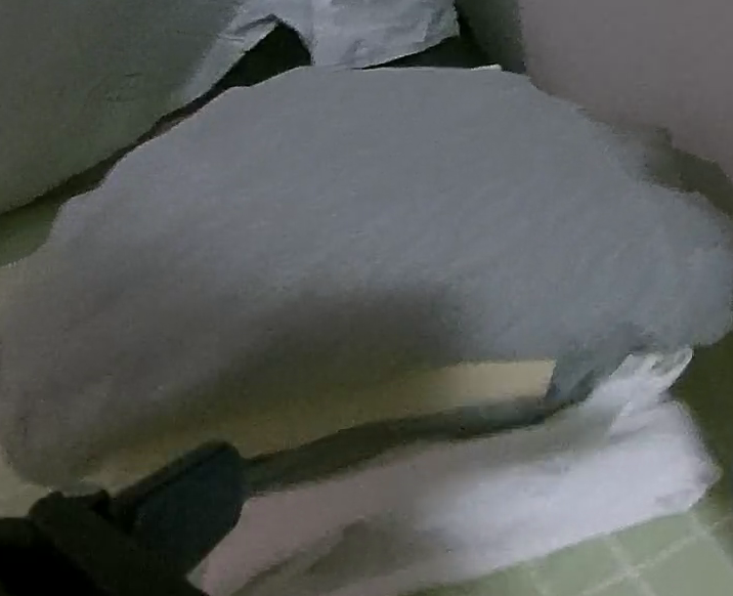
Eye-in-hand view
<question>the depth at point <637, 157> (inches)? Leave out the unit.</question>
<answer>11.6</answer>
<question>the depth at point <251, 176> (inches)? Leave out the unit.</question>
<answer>11.7</answer>
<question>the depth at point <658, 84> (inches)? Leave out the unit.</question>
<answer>17.5</answer>
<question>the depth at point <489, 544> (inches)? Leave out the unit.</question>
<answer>10.7</answer>
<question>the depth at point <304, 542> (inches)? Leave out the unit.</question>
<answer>10.9</answer>
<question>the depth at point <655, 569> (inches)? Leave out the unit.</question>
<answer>9.8</answer>
